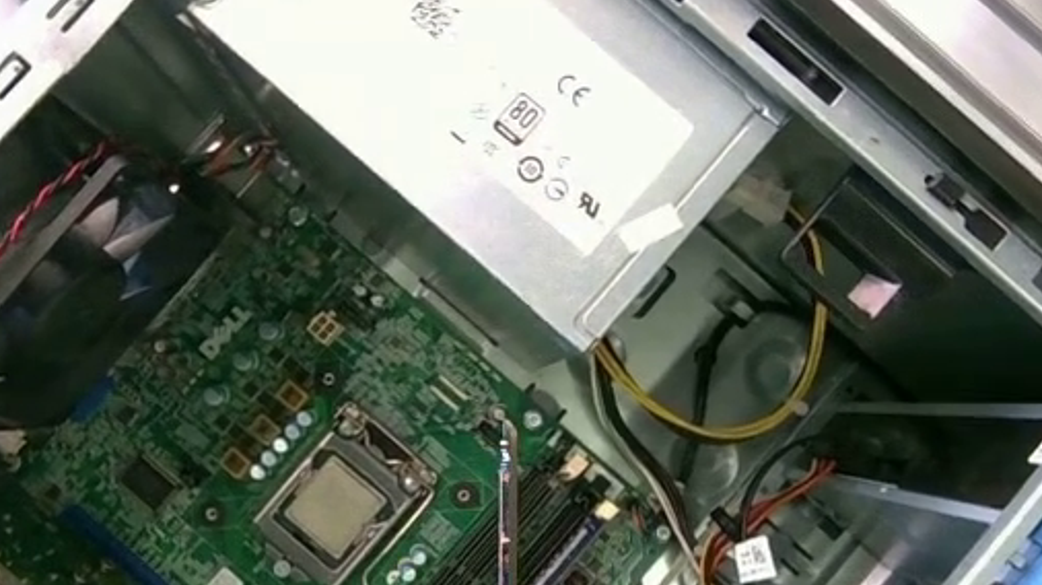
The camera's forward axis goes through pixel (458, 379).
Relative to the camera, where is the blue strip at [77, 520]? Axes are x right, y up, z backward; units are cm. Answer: [-15.5, -5.7, -33.0]
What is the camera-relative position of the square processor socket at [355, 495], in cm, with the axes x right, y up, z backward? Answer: [-4.3, -4.8, -33.8]
